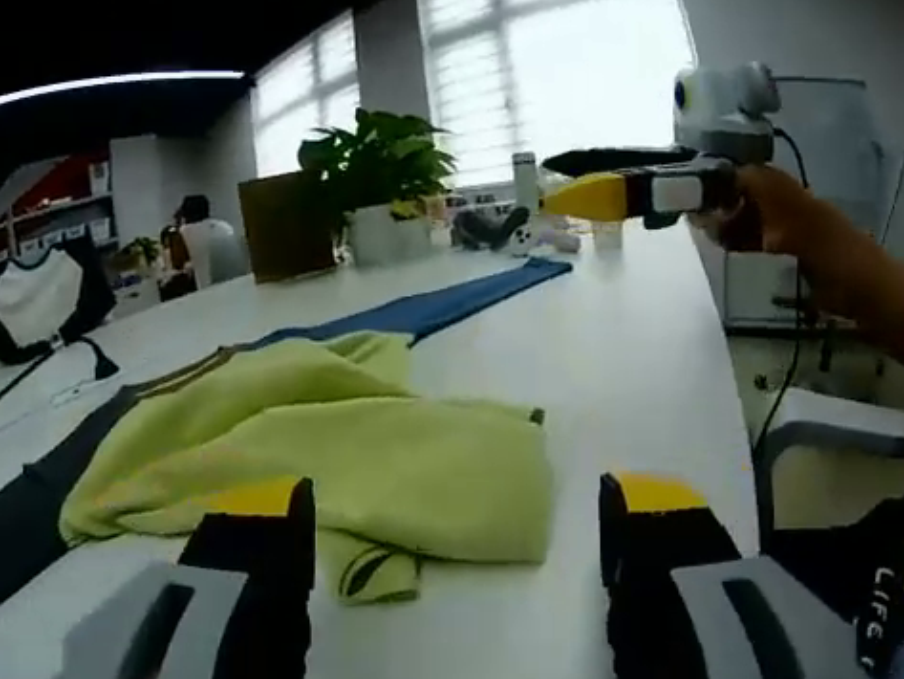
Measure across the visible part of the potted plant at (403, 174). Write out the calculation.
True size ≈ 30.4 cm
Edge pixels: (327, 211), (448, 154)
Apparent size = √((448 - 327)² + (211 - 154)²) = 134 px
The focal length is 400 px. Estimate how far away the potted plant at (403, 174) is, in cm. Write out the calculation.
Depth = focal length × true size / apparent size = 400 × 30.4 / 134 = 90.7 cm
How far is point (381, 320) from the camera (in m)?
0.420
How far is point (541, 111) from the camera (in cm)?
220.2
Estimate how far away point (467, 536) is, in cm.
12.1
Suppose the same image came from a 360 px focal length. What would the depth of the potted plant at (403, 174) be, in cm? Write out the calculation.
Depth = focal length × true size / apparent size = 360 × 30.4 / 134 = 81.7 cm
